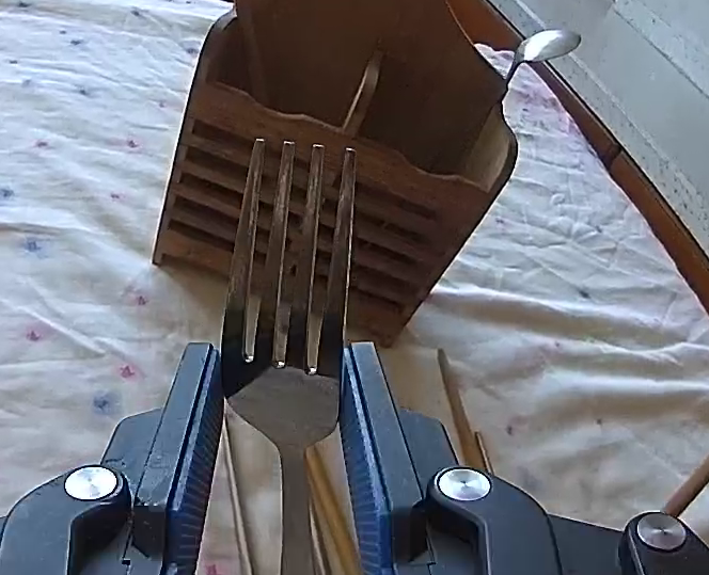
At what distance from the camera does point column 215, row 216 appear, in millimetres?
approx. 317 mm
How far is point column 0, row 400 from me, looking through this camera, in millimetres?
approx. 253 mm
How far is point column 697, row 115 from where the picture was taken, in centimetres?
approx. 75.6 cm
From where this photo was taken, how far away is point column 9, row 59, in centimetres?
approx. 39.8 cm
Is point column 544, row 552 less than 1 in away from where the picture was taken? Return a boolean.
false
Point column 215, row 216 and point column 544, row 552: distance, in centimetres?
approx. 27.0 cm
